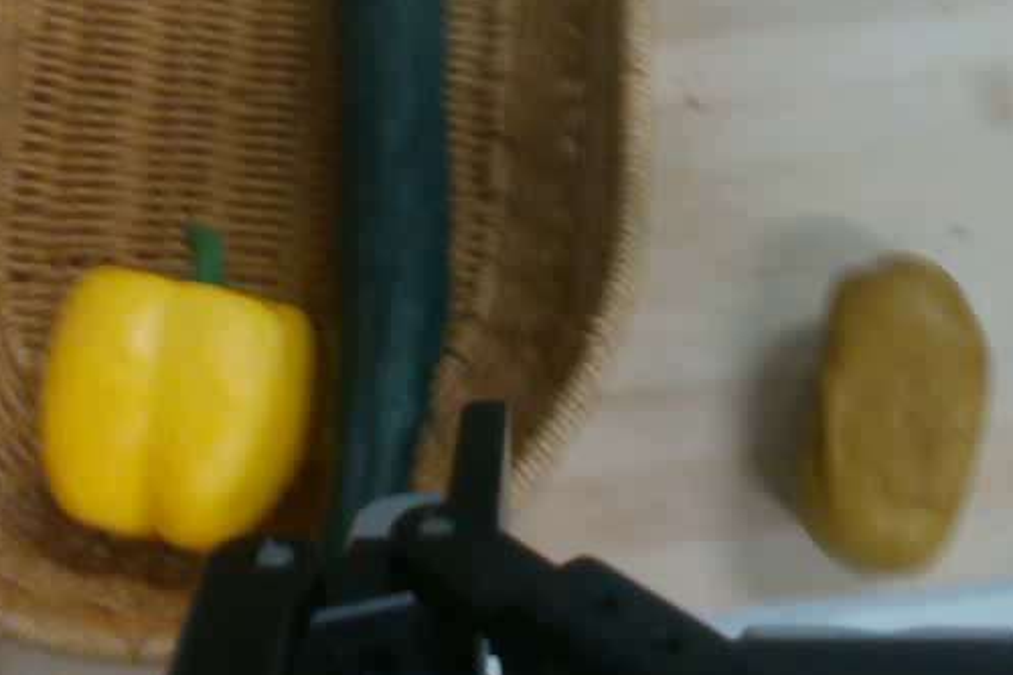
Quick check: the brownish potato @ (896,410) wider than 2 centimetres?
Yes.
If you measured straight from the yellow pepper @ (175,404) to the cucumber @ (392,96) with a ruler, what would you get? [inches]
approx 4.4 inches
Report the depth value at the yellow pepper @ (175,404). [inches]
Around 13.5 inches.
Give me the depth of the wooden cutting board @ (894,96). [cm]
Its depth is about 42.2 centimetres.
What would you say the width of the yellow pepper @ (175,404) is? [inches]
I'd estimate 2.9 inches.
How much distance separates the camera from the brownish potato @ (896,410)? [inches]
Roughly 13.7 inches.
